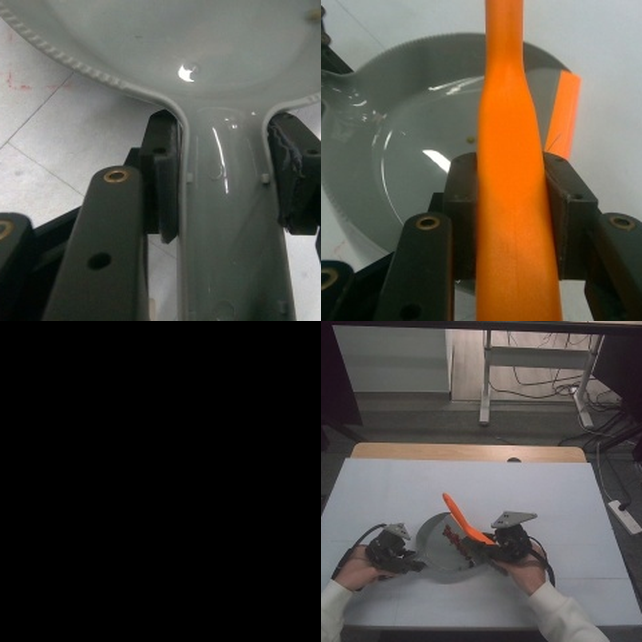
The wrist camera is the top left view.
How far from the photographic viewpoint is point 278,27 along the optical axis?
0.137 metres

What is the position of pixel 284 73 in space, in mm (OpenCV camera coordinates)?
(56, -39, 126)

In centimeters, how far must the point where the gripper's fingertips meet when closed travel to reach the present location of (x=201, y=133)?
1.1

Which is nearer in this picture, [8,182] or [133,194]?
[133,194]

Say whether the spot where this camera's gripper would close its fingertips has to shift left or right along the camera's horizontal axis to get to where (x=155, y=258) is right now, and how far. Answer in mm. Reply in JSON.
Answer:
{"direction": "left", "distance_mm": 22}

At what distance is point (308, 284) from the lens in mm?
119

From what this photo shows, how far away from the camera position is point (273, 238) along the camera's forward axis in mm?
81

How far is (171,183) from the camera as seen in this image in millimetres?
82

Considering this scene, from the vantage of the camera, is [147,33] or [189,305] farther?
[147,33]

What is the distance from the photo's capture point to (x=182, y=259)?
0.083m

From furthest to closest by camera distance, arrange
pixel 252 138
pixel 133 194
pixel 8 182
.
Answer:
pixel 8 182 → pixel 252 138 → pixel 133 194

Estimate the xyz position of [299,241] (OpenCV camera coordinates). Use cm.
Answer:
(6.2, 3.6, 12.2)

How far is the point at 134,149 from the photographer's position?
98mm

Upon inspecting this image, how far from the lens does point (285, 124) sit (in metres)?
0.090

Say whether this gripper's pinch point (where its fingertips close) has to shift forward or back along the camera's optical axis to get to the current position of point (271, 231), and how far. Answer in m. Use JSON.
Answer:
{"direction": "back", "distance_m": 0.024}

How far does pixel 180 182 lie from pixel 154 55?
0.064 metres

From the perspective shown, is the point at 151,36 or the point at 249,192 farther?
the point at 151,36

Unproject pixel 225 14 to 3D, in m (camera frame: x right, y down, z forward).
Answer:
(0.031, -0.070, 0.135)

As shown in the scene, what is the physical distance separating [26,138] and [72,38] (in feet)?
0.141

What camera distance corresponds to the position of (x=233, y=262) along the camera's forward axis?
0.261ft

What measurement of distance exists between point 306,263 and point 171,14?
0.128 metres

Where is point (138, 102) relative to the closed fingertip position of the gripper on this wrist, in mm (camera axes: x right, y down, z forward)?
(-29, -19, 17)

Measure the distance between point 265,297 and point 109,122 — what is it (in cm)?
8.8

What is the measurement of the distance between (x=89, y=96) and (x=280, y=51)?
0.090m

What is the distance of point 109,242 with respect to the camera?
5.9 centimetres

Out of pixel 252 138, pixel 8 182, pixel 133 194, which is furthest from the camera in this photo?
pixel 8 182
